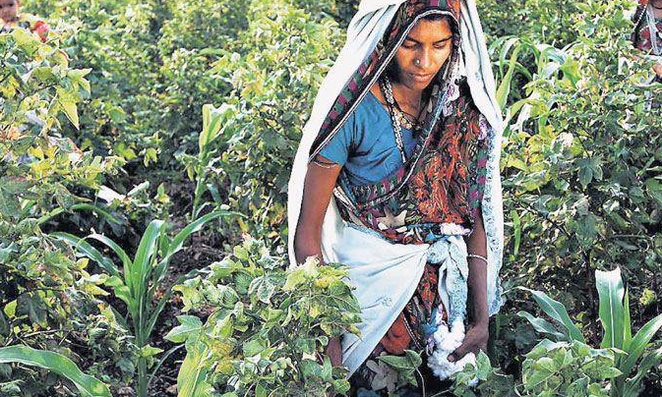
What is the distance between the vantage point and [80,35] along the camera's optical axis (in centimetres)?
511

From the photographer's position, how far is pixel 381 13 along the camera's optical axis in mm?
2049

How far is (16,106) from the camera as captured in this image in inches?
88.9

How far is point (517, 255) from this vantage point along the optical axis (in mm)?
3413

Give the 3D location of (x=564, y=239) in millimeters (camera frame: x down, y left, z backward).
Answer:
(142, -809, -3101)

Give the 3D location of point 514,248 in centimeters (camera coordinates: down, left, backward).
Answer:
(18, -68, -332)

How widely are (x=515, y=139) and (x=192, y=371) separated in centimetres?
155

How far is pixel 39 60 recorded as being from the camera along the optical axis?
2421 millimetres

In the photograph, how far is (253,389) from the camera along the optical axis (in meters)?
1.99

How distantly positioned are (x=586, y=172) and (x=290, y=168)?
1.08 m

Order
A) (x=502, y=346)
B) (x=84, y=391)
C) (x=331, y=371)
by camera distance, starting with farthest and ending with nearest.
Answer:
(x=502, y=346)
(x=84, y=391)
(x=331, y=371)

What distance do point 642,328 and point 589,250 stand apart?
652 millimetres

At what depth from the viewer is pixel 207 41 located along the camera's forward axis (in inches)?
278

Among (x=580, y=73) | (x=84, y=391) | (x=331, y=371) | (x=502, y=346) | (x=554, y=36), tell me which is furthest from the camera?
(x=554, y=36)

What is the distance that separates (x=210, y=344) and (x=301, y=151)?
50 centimetres

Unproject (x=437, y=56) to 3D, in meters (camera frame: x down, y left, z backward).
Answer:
(-0.33, -0.25, -2.08)

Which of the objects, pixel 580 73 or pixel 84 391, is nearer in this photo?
pixel 84 391

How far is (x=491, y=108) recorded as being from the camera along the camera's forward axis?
223 cm

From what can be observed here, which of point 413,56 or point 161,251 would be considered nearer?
point 413,56

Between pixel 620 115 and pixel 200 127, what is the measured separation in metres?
2.76

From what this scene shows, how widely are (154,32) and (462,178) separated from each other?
24.3 feet

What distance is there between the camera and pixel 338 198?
222cm

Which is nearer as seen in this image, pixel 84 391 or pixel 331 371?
pixel 331 371
